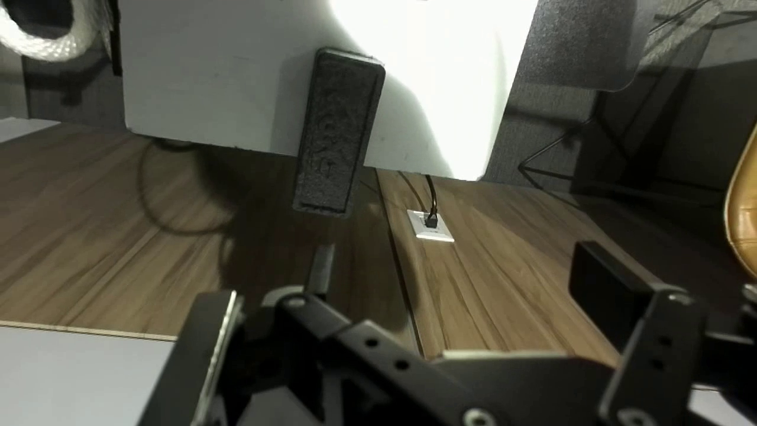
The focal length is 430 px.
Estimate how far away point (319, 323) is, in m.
0.103
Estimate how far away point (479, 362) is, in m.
0.095
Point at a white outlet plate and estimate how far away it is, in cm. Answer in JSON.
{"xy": [437, 234], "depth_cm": 98.6}
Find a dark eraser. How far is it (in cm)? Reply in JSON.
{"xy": [348, 74], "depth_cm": 31.6}
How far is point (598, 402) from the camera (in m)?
0.074
